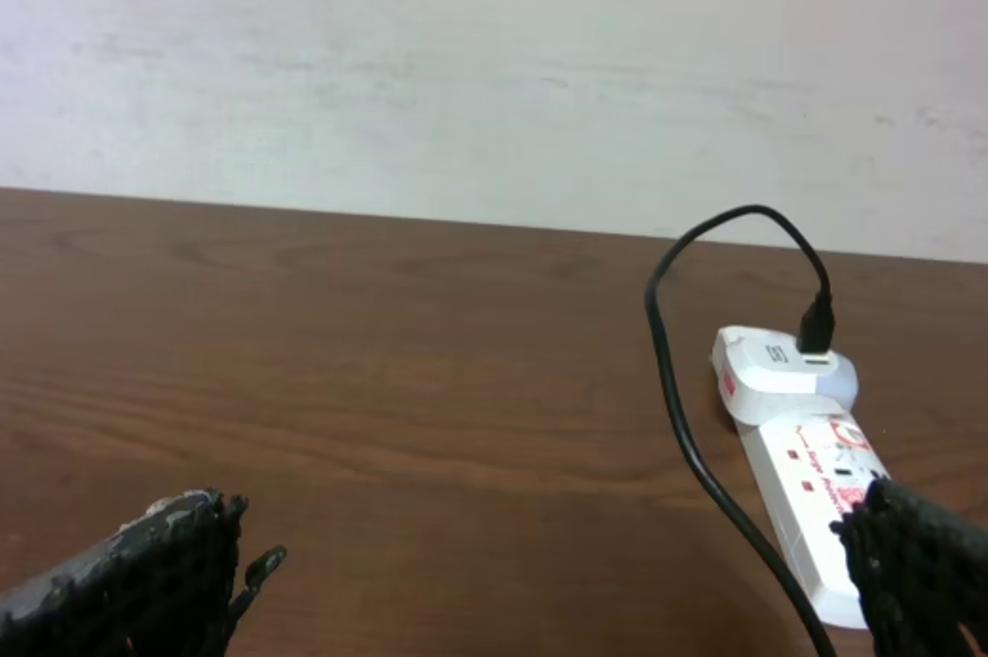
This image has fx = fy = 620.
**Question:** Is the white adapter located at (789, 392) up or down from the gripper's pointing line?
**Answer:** Down.

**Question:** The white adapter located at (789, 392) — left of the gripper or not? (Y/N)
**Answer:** N.

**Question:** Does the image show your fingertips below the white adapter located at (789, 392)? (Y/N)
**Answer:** Y.

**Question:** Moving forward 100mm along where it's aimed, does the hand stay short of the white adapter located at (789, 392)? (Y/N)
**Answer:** Y.

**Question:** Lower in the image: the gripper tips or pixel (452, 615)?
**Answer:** Pixel (452, 615).

